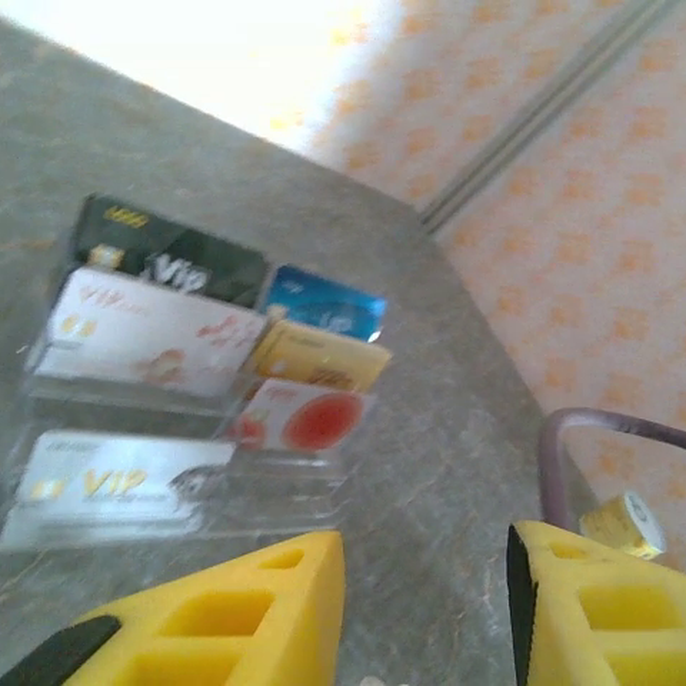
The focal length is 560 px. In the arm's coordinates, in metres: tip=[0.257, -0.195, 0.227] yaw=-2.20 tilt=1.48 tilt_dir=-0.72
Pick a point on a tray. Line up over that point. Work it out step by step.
Tray: pixel (280, 493)
Spot straight below the gripper: below the picture
Error right in the picture ≈ 0.068 m
Error up in the picture ≈ 0.189 m
Picture right, in the arm's axes = (cos(yaw), sin(yaw)) = (cos(-2.20), sin(-2.20)) = (-0.589, -0.808)
Picture up, in the arm's axes = (-sin(yaw), cos(yaw)) = (0.808, -0.589)
Move = error right × picture right + error up × picture up = 0.068 × (-0.589, -0.808) + 0.189 × (0.808, -0.589) = (0.113, -0.166) m
New position = tip + move = (0.257, -0.195) + (0.113, -0.166) = (0.370, -0.361) m
Distance to move = √(0.113² + (-0.166)²) = 0.201 m
Already lined up (within 0.02 m)? 0.201 ≥ 0.02, so no
